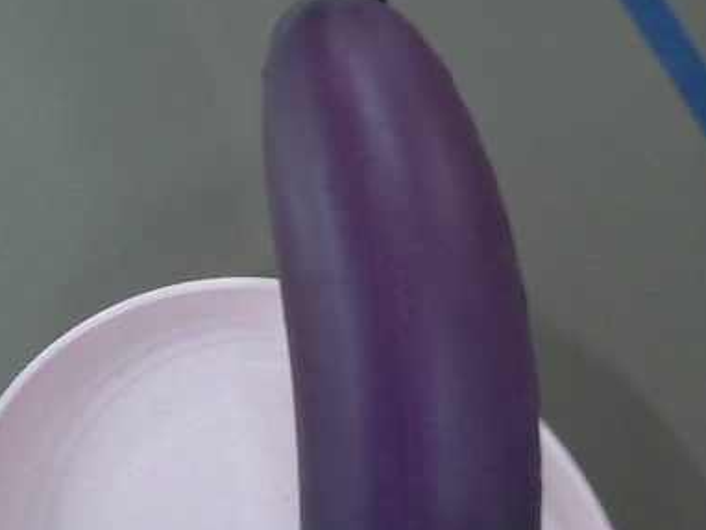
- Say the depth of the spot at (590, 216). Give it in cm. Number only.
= 24.6
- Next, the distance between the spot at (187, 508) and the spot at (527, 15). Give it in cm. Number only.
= 18.5
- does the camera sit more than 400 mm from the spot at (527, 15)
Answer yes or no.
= No.
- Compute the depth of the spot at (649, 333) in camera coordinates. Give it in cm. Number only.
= 24.6
